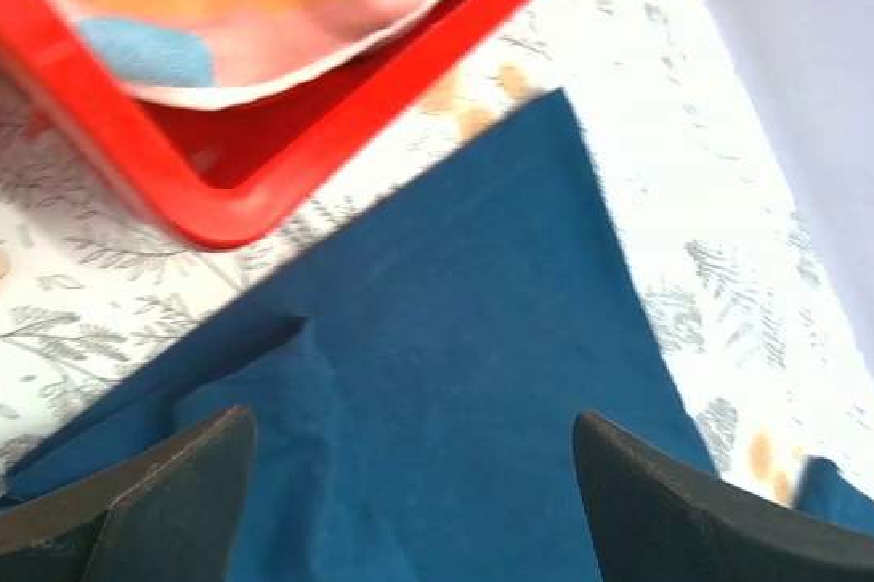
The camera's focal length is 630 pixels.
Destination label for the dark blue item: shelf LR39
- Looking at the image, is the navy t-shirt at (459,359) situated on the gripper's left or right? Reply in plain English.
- To line up with the navy t-shirt at (459,359), the gripper must shift right.
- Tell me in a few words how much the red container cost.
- Can't tell from the photo.
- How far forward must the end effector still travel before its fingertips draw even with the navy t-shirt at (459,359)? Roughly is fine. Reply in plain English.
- The navy t-shirt at (459,359) lies ahead of the gripper tips, along the gripper axis, by 101 millimetres.
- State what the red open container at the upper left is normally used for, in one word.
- Storage
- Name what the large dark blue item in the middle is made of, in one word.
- Fabric
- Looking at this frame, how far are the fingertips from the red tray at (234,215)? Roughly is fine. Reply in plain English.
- Right now, the red tray at (234,215) is 67 millimetres from the gripper tips.
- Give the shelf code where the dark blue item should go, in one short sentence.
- The dark blue item should go to shelf LR39.
